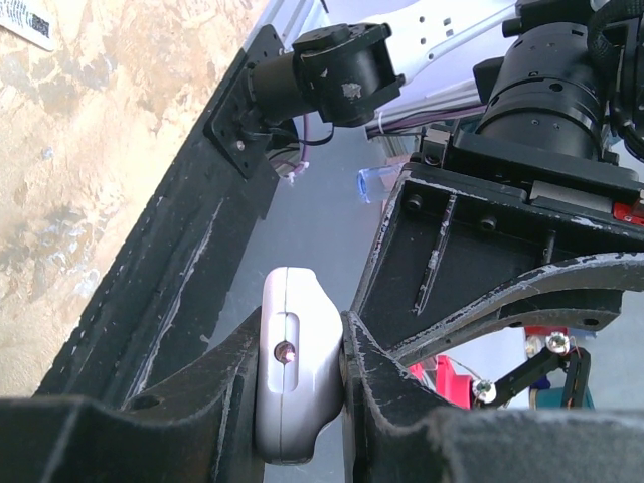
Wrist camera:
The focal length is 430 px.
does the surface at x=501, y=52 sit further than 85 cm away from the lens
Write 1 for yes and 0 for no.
0
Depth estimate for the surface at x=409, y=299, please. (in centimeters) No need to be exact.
about 16 cm
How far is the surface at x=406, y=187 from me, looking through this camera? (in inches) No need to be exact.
about 7 in
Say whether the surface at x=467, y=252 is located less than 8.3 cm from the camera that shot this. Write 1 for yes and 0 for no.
0
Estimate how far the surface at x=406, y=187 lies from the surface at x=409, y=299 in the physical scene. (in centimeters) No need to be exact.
about 4 cm
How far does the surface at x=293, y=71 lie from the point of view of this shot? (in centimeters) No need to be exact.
about 41 cm
